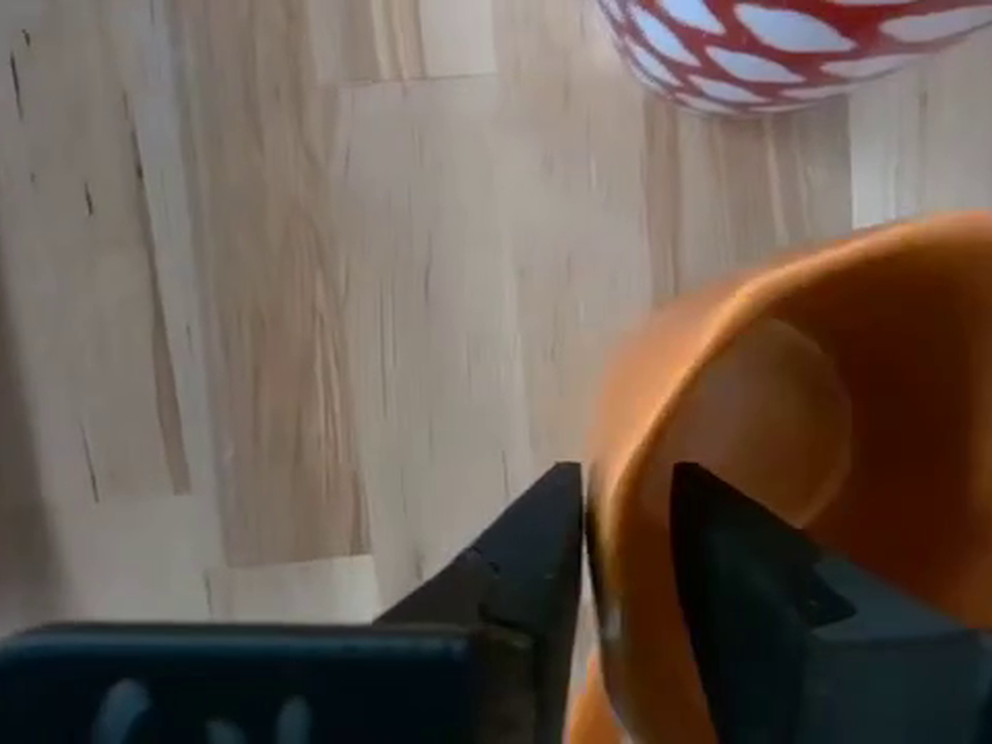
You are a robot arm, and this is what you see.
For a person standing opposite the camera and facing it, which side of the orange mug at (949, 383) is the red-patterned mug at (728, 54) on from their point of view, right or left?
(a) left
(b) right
(b)
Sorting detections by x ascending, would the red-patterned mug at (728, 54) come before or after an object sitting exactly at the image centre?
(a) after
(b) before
(a)
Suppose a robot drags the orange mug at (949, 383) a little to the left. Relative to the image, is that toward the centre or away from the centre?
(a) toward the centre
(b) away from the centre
(a)
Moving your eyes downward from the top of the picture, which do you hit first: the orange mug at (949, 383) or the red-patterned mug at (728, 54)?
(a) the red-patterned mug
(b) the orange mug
(a)
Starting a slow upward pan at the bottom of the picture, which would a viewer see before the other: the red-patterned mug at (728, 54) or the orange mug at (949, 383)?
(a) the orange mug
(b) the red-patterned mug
(a)
